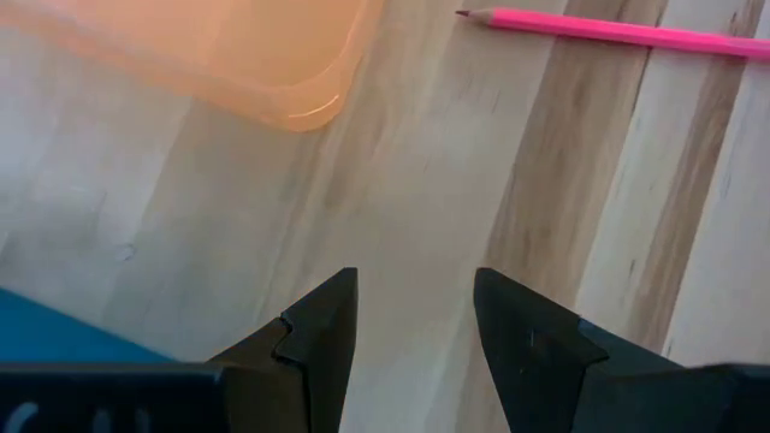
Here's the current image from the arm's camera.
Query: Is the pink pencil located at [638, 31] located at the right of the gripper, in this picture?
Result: yep
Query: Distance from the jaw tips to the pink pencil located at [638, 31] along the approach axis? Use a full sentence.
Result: The axial distance from the jaws to the pink pencil located at [638, 31] is 9.2 cm.
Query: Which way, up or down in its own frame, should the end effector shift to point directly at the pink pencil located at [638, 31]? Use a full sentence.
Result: In the tool frame, pointing straight at the pink pencil located at [638, 31] requires the gripper to move up.
